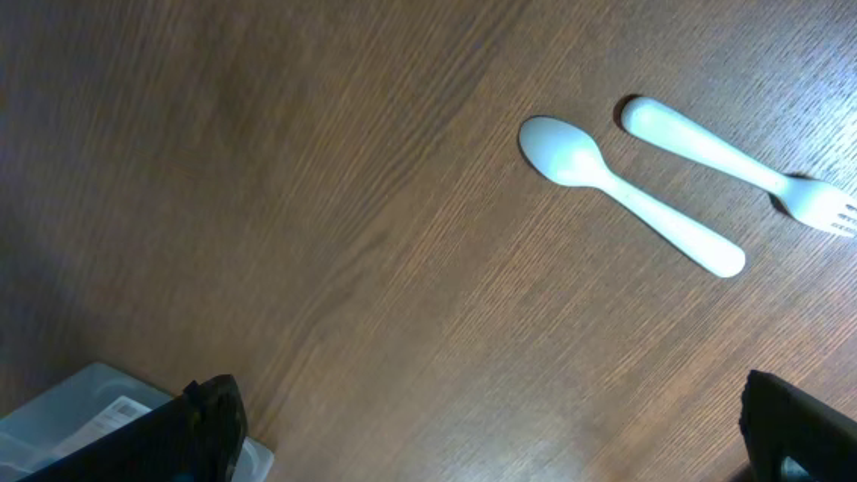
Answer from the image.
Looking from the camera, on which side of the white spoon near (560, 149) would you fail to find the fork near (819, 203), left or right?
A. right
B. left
B
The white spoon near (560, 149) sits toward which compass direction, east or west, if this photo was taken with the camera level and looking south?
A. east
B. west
B
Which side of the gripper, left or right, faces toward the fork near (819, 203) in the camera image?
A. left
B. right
B
